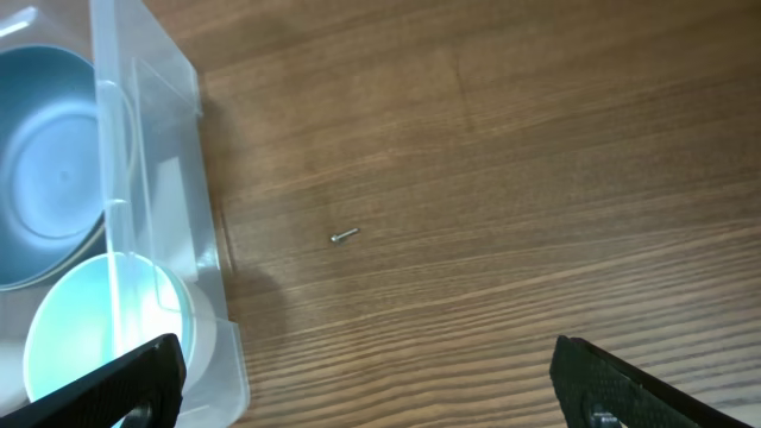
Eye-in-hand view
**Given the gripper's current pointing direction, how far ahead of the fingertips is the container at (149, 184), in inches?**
Approx. 6.4 in.

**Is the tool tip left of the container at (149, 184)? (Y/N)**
N

